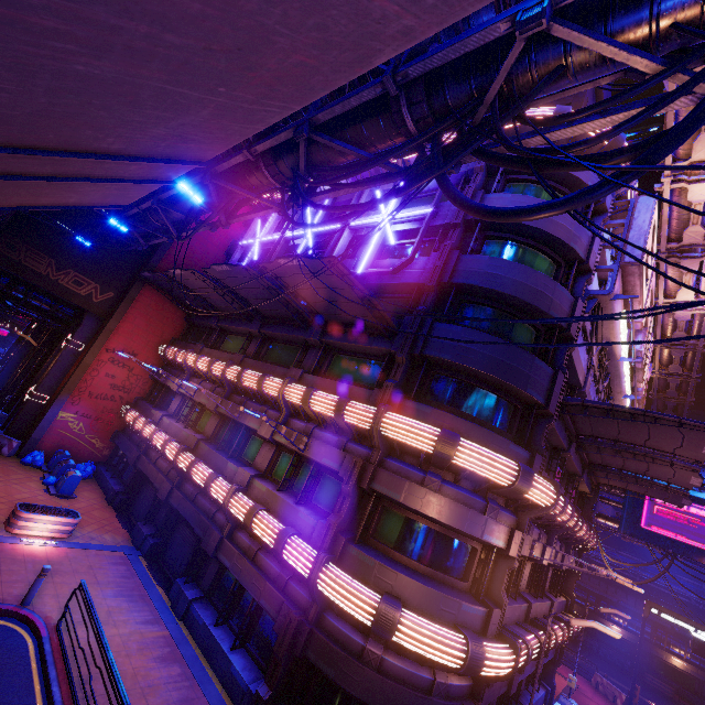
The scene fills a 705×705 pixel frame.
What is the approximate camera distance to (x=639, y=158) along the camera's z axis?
397 centimetres

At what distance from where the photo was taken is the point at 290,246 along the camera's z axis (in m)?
22.0

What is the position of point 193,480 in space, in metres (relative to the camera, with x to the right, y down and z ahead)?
(-7.70, 6.21, 17.06)

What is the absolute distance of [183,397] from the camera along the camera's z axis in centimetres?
2169

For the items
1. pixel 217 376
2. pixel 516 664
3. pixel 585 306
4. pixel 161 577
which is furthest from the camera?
pixel 217 376

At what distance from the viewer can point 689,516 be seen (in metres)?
23.5

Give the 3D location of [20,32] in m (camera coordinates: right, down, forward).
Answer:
(-2.08, -2.01, 2.21)

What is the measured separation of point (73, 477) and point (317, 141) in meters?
20.3

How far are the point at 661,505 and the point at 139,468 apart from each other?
33887 mm

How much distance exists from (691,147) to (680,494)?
16.0 m

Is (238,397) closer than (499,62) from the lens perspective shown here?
No

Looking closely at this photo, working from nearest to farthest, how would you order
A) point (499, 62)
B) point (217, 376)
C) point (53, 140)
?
1. point (53, 140)
2. point (499, 62)
3. point (217, 376)

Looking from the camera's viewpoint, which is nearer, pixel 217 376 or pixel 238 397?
pixel 238 397

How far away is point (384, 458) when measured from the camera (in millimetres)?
11438

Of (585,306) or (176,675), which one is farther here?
(585,306)

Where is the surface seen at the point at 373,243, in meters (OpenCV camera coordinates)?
(0.98, -4.95, 16.09)

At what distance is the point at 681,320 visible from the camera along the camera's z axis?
22516 mm

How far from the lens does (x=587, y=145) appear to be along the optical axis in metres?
4.38

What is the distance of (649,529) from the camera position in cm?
2462

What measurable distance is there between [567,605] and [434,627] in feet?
57.5

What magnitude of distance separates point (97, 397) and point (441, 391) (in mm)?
22245

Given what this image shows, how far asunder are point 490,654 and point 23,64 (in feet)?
43.8

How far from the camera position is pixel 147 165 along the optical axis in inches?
214
